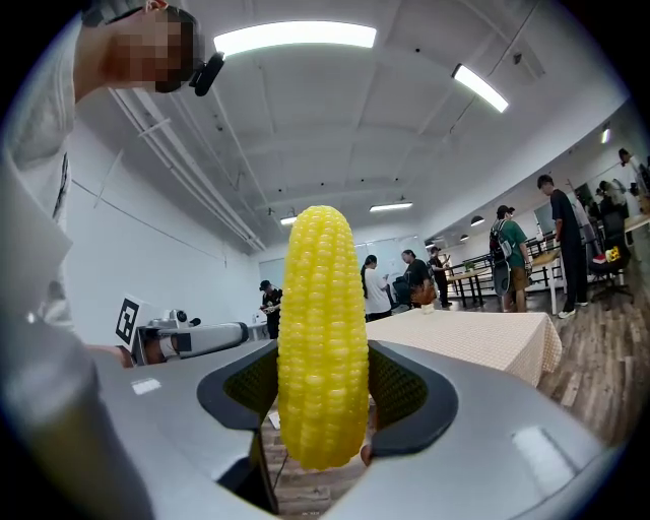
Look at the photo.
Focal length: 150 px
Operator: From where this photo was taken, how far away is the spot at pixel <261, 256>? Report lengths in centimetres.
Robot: 421.6 cm.
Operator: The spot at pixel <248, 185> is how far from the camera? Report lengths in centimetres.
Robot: 295.6 cm.
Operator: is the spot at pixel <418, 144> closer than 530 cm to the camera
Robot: Yes.
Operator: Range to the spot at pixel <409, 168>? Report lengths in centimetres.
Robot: 334.7 cm.
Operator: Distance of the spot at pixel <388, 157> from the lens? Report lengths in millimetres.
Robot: 2971 mm.
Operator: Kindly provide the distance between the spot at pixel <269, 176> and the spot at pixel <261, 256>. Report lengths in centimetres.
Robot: 220.9 cm.
